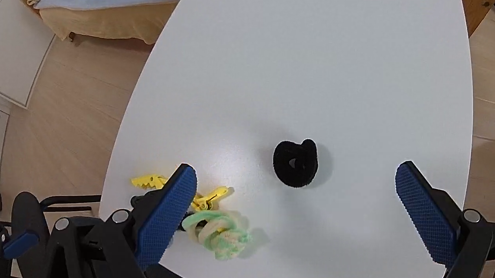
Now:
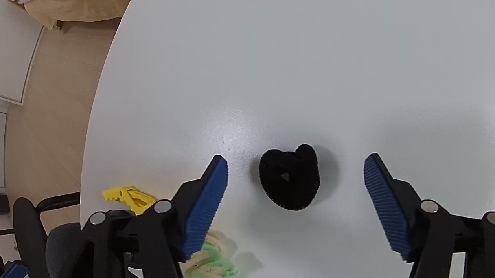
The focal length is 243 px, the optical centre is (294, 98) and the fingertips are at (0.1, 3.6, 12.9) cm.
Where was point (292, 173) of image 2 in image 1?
[298, 160]
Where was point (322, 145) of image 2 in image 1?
[321, 143]
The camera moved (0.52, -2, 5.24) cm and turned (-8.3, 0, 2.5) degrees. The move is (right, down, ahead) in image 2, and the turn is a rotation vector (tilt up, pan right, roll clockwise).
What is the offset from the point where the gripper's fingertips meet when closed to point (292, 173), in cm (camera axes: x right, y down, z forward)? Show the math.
Match in image 1: (298, 160)
Lens distortion: small
Without the rotation = (298, 160) rotated by (8.3, 0, -2.5) degrees = (300, 123)
Parallax in y = 123 - 173 = -50 px
Pixels from centre = 123 - 98 = 25 px
Depth = (focal length * move down - pixels from centre * move ahead) / parallax = (243 * (-2) - 25 * 5.24) / (-50) = (-486 - 131) / (-50) = -617 / (-50) = 12.3 cm
Right of the camera ≈ -0.1 cm
Down from the camera ≈ 4.0 cm
From the fingertips = (right, down, depth) - fingertips = (-0.1, 4.0, 12.3) - (0.1, 3.6, 12.9) = (-0.2, 0.4, -0.6) cm
Between the fingers? yes
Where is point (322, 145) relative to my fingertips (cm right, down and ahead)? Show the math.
Match in image 1: (321, 143)
Lens distortion: small
Without the rotation = (321, 143) rotated by (8.3, 0, -2.5) degrees = (322, 106)
Parallax in y = 106 - 145 = -39 px
Pixels from centre = 106 - 98 = 8 px
Depth = (focal length * move down - pixels from centre * move ahead) / parallax = (243 * (-2) - 8 * 5.24) / (-39) = (-486 - 41.92) / (-39) = -527.92 / (-39) = 13.5 cm
Right of the camera = (x - centre x) * depth / focal length = (322 - 294) * 13.5 / 243 = 1.6 cm
Down from the camera = (y - centre y) * depth / focal length = (145 - 98) * 13.5 / 243 = 2.6 cm
From the fingertips = (right, down, depth) - fingertips = (1.6, 2.6, 13.5) - (0.1, 3.6, 12.9) = (1.5, -1.0, 0.6) cm
Between the fingers? maybe
